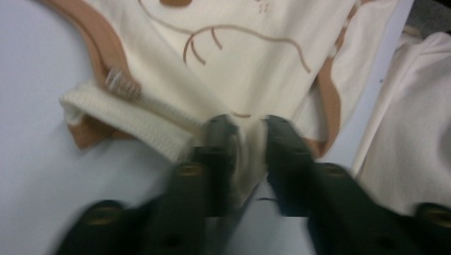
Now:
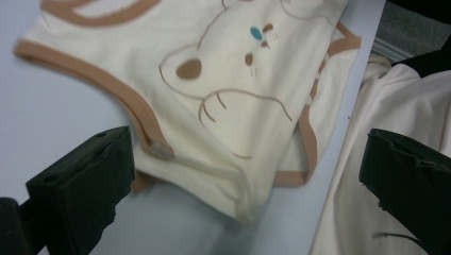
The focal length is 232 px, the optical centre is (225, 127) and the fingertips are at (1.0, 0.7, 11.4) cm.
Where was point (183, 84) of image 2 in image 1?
[166, 12]
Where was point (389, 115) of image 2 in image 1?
[433, 85]
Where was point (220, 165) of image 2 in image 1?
[207, 120]
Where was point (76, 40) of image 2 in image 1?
out of view
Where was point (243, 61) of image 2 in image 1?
out of view
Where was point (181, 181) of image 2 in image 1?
[148, 135]
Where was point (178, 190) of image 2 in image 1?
[144, 149]
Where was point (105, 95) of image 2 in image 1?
[59, 16]
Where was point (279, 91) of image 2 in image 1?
[296, 33]
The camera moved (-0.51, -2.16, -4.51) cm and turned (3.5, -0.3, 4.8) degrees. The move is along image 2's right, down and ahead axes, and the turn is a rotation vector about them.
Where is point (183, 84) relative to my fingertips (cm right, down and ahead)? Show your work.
Match in image 1: (166, 12)
Lens distortion: small
With the camera's turn undone = (166, 12) rotated by (-3.5, 0.3, -4.8) degrees = (160, 34)
Shift in y = 34 − 84 = -50 px
Pixels from centre = 34 − 127 = -93 px
Depth = (focal length × move down − pixels from centre × move ahead) ÷ shift = (232 × (-2.16) − (-93) × (-4.51)) ÷ (-50) = (-501.12 − 419.43) ÷ (-50) = -920.55 ÷ (-50) = 18.4 cm
Right of the camera = (x − centre x) × depth ÷ focal length = (183 − 225) × 18.4 ÷ 232 = -3.3 cm
Down from the camera = (y − centre y) × depth ÷ focal length = (84 − 127) × 18.4 ÷ 232 = -3.4 cm
Offset = (right, down, depth) − fingertips = (-3.3, -3.4, 18.4) − (1.0, 0.7, 11.4) = (-4.3, -4.1, 7.0) cm
Between the fingers? no
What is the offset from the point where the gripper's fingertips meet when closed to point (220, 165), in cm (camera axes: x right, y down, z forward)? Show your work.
Match in image 1: (207, 120)
Lens distortion: small
With the camera's turn undone = (207, 120) rotated by (-3.5, 0.3, -4.8) degrees = (208, 136)
Shift in y = 136 − 165 = -29 px
Pixels from centre = 136 − 127 = 9 px
Depth = (focal length × move down − pixels from centre × move ahead) ÷ shift = (232 × (-2.16) − 9 × (-4.51)) ÷ (-29) = (-501.12 − (-40.59)) ÷ (-29) = -460.53 ÷ (-29) = 15.9 cm
Right of the camera = (x − centre x) × depth ÷ focal length = (220 − 225) × 15.9 ÷ 232 = -0.3 cm
Down from the camera = (y − centre y) × depth ÷ focal length = (165 − 127) × 15.9 ÷ 232 = 2.6 cm
Offset = (right, down, depth) − fingertips = (-0.3, 2.6, 15.9) − (1.0, 0.7, 11.4) = (-1.3, 1.9, 4.5) cm
Between the fingers? no
